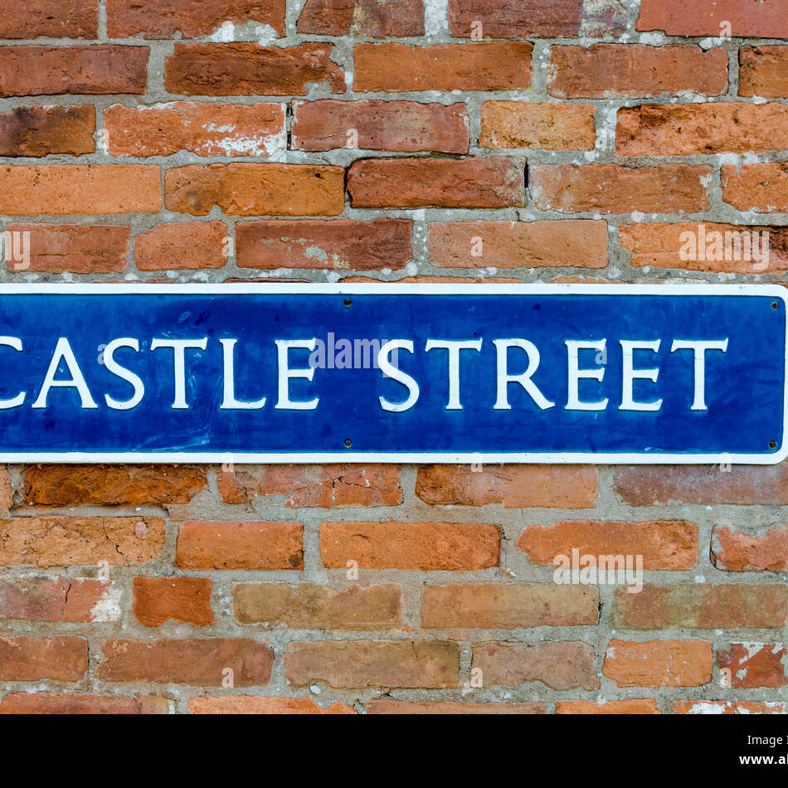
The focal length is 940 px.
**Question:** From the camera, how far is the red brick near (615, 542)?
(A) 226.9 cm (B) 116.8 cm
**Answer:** (B)

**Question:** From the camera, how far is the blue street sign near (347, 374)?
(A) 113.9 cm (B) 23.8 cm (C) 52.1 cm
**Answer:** (A)

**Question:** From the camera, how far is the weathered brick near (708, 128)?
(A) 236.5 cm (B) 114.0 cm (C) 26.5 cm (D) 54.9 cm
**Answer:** (B)

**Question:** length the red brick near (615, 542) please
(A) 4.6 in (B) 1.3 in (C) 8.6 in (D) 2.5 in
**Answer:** (C)

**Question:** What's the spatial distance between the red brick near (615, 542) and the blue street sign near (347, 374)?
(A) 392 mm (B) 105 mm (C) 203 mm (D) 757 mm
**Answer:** (A)

